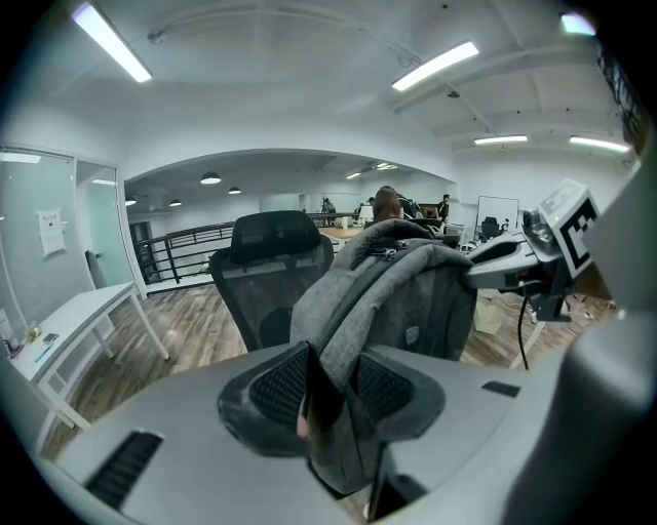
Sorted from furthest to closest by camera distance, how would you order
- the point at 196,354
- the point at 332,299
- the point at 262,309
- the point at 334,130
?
the point at 334,130 → the point at 196,354 → the point at 262,309 → the point at 332,299

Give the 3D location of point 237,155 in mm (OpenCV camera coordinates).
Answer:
(-1455, -1766, 1990)

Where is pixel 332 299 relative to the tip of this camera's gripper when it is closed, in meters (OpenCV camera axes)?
(-0.005, -0.027, 0.002)

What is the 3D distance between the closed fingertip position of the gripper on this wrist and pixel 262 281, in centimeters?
51.9

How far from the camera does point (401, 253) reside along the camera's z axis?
0.124 meters

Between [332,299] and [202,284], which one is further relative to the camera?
[202,284]

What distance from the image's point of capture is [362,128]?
236.9 cm

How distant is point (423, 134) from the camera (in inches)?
111.35

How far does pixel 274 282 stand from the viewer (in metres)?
0.582

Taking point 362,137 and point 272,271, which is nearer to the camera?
point 272,271

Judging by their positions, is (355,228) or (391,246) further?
(355,228)

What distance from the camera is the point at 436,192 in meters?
3.957

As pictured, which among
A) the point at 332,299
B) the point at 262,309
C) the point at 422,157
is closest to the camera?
the point at 332,299

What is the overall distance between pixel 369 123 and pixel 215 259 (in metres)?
3.539

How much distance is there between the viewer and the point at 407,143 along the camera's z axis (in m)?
2.787

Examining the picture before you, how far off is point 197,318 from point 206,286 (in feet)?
3.281

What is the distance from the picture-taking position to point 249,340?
52.5 cm

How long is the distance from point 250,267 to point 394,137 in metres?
3.876

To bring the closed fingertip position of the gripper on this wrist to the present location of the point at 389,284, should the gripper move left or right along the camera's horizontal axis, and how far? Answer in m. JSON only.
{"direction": "right", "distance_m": 0.038}

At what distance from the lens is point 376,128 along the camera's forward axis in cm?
244.5

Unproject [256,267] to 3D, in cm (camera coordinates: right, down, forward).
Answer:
(-27.0, 1.1, 55.4)

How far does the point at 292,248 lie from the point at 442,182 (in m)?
5.467

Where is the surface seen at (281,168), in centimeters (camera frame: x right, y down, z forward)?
(-138.5, -289.4, 414.3)

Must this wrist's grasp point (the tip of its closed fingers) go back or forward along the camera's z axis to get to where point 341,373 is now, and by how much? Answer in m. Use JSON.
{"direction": "back", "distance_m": 0.020}

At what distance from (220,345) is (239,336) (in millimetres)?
199

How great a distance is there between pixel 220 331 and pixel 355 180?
17.860ft

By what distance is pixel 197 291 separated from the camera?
6.847ft
